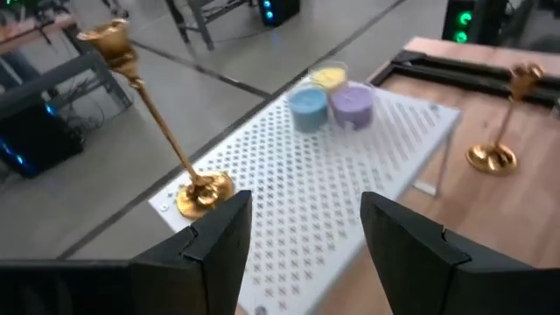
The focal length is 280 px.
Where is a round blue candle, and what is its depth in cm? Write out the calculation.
Pixel: (308, 101)
Edge pixels: (304, 88), (316, 130)
Size in pixels = √((316 - 304)² + (130 - 88)²) = 44 px
True size ≈ 5.7 cm
Distance = focal length × true size / size in pixels = 280 × 5.7 / 44 = 36.3 cm
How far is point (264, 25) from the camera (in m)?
3.67
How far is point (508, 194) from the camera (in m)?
0.43
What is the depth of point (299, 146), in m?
0.36
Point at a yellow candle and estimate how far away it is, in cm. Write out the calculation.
Pixel: (329, 77)
Edge pixels: (311, 79), (346, 79)
Size in pixels = 346 - 311 = 35 px
True size ≈ 4.8 cm
Distance = focal length × true size / size in pixels = 280 × 4.8 / 35 = 38.4 cm
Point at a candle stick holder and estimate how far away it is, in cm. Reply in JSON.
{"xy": [208, 189], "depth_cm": 32.1}
